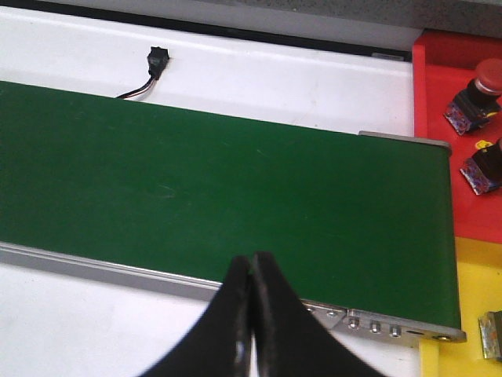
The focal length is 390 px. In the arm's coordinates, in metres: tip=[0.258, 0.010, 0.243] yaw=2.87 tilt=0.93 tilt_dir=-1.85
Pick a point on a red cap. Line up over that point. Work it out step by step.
Red cap: at (489, 70)
Going straight down, the gripper lands at: (256, 362)
Offset right in the image ≈ 0.220 m
Offset up in the image ≈ 0.240 m
Image right, in the arm's axes = (cos(yaw), sin(yaw)) = (cos(2.87), sin(2.87)) = (-0.963, 0.268)
Image up, in the arm's axes = (-sin(yaw), cos(yaw)) = (-0.268, -0.963)
Move = offset right * image right + offset up * image up = 0.220 * (-0.963, 0.268) + 0.240 * (-0.268, -0.963) = (-0.276, -0.172) m
New position = tip + move = (0.258, 0.010) + (-0.276, -0.172) = (-0.018, -0.162) m
Length of the move = sqrt((-0.276)^2 + (-0.172)^2) = 0.325 m
Lined up before moving (within 0.02 m)? 0.325 >= 0.02, so no
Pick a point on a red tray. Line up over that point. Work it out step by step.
Red tray: at (447, 58)
Going straight down, the gripper lands at: (256, 362)
Offset right in the image ≈ 0.228 m
Offset up in the image ≈ 0.324 m
Image right, in the arm's axes = (cos(yaw), sin(yaw)) = (cos(2.87), sin(2.87)) = (-0.963, 0.268)
Image up, in the arm's axes = (-sin(yaw), cos(yaw)) = (-0.268, -0.963)
Move = offset right * image right + offset up * image up = 0.228 * (-0.963, 0.268) + 0.324 * (-0.268, -0.963) = (-0.306, -0.251) m
New position = tip + move = (0.258, 0.010) + (-0.306, -0.251) = (-0.048, -0.241) m
Length of the move = sqrt((-0.306)^2 + (-0.251)^2) = 0.396 m
Lined up before moving (within 0.02 m)? 0.396 >= 0.02, so no
